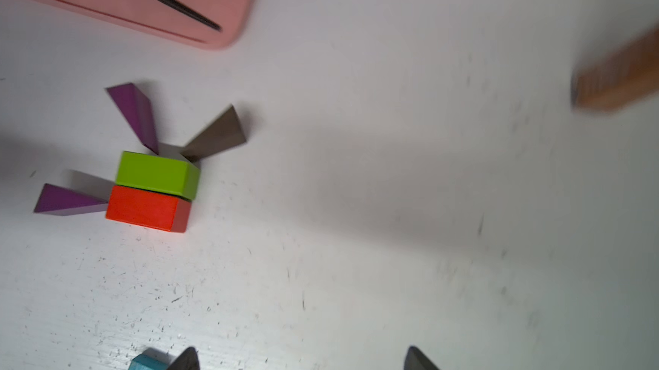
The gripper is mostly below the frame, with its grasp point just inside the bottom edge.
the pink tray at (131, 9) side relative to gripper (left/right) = left
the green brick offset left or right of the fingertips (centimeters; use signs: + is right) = -13.5
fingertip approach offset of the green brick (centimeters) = 15.3
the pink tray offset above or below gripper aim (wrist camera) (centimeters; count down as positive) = -15.1
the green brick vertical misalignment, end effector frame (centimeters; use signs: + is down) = -1.9
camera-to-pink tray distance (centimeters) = 27.1
